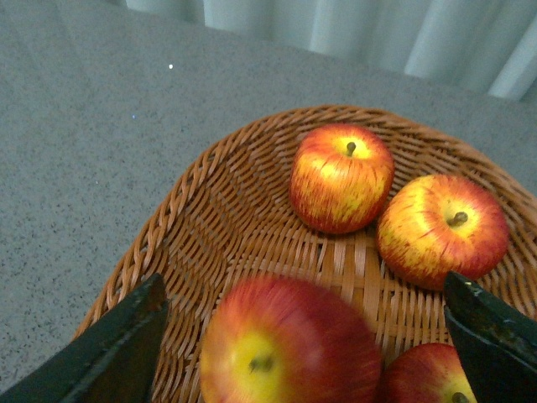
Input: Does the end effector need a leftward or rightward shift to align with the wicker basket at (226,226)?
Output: left
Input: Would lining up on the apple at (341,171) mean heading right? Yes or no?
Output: Yes.
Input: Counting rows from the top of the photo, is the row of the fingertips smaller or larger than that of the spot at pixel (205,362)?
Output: Smaller.
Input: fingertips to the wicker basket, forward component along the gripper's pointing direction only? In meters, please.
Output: 0.118
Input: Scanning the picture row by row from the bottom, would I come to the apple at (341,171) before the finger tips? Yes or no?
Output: No.
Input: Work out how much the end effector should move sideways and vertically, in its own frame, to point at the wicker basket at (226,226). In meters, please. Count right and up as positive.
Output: [-0.037, -0.059]
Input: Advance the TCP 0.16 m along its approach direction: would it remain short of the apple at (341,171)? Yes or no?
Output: No.
